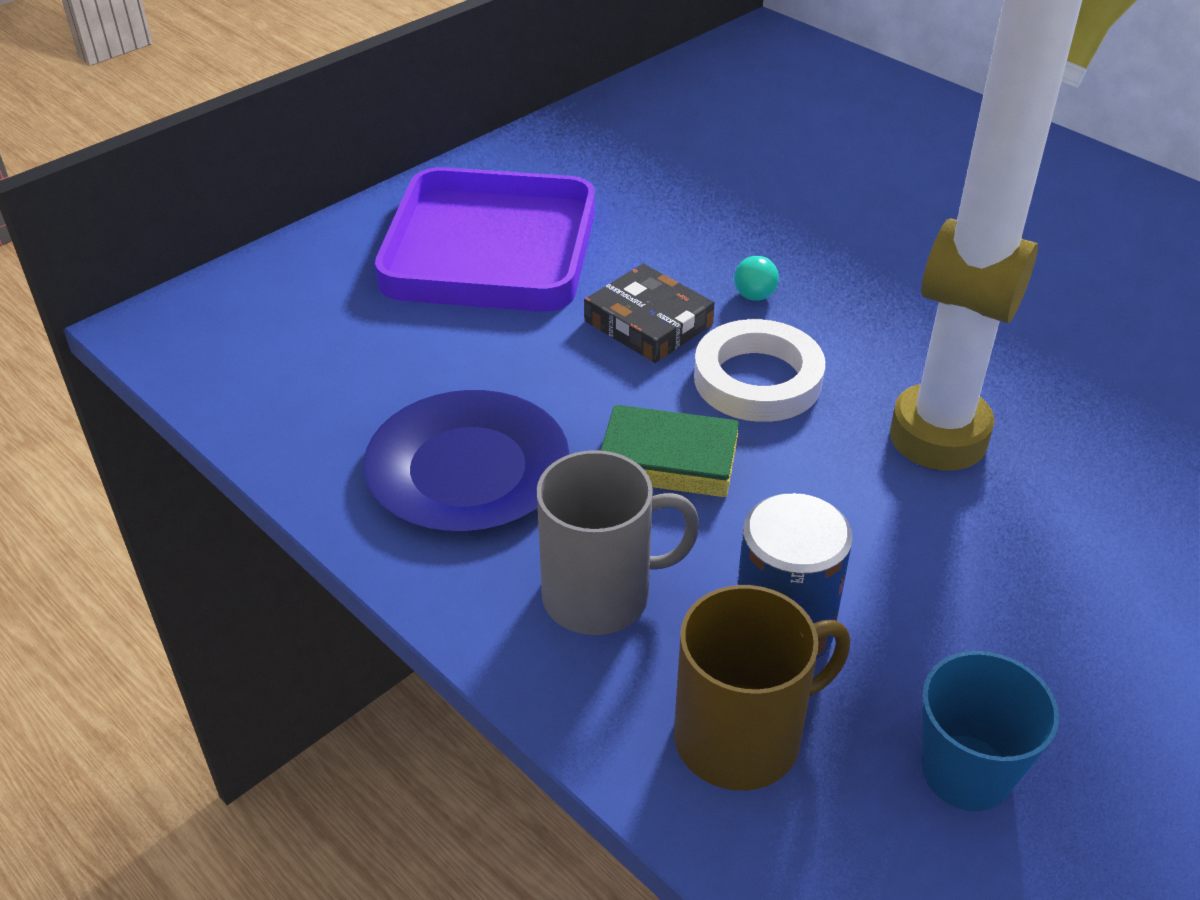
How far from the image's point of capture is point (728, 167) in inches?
56.09

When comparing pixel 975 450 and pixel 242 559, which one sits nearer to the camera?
pixel 975 450

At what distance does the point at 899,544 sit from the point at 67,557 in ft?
5.13

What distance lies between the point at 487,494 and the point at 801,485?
0.26m

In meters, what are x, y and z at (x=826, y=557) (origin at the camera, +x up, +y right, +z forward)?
(-0.071, 0.151, 0.850)

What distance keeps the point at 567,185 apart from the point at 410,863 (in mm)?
926

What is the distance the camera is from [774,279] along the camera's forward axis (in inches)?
48.00

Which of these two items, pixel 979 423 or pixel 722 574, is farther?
pixel 979 423

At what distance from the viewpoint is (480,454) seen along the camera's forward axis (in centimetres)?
107.8

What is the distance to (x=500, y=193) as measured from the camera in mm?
1378

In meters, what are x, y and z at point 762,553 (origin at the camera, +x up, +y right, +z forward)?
(-0.069, 0.109, 0.855)

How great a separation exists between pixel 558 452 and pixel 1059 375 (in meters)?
0.47

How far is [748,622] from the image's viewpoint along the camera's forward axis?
85.7 centimetres

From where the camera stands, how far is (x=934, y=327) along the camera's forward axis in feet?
3.34

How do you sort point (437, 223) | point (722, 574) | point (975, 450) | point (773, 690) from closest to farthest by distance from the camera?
point (773, 690) → point (722, 574) → point (975, 450) → point (437, 223)

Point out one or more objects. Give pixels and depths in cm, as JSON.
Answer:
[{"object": "mug", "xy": [748, 657], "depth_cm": 88.2}, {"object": "box", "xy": [649, 312], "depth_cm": 118.4}]

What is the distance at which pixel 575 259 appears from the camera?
1.25 m

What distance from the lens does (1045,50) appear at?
82.1 centimetres
